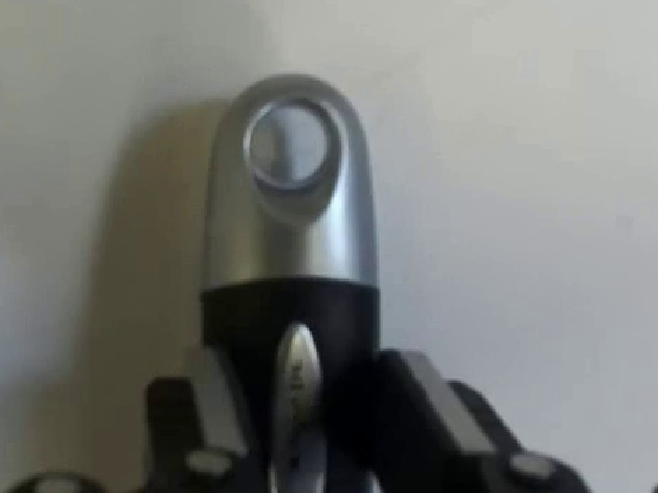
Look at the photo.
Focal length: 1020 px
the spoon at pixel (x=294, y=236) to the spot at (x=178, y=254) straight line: 3.4 cm
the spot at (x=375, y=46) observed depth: 19.6 cm
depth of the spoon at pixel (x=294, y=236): 17.0 cm
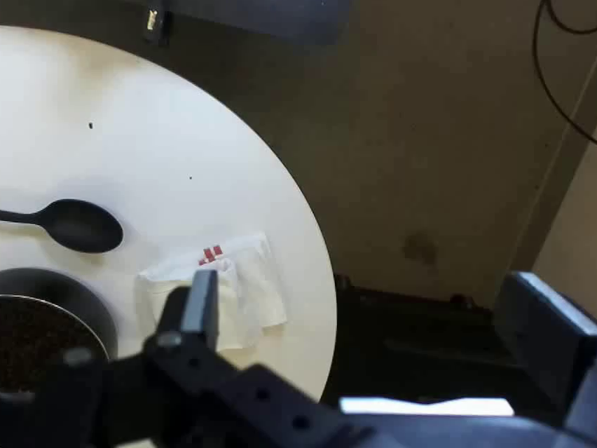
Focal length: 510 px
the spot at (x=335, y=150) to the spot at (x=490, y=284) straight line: 73.5 cm
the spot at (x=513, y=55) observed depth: 151.8 cm
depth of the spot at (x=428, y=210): 165.0 cm
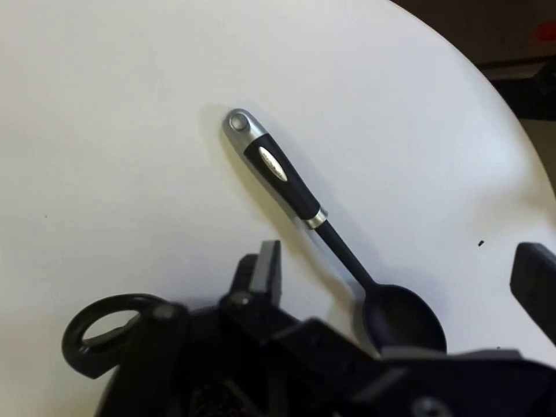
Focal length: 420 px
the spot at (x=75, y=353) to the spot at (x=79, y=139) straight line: 17.9 cm
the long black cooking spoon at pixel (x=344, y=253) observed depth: 40.7 cm
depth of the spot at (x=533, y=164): 44.5 cm
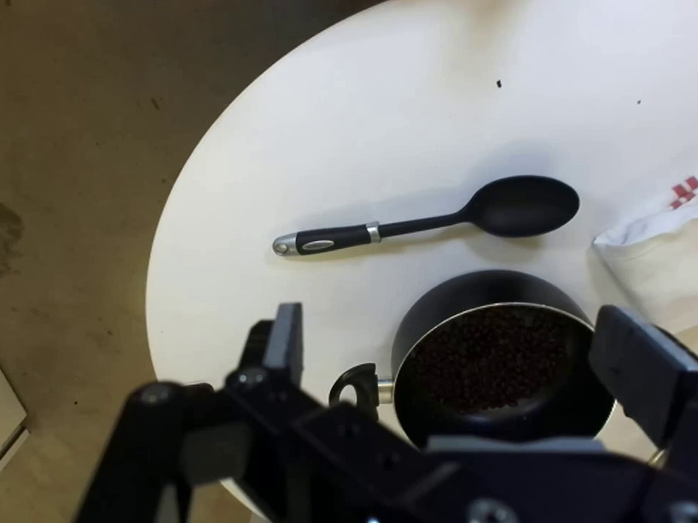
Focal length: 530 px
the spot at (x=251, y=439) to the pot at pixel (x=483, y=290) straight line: 49.8 cm
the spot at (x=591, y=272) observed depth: 63.7 cm
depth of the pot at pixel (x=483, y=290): 58.2 cm
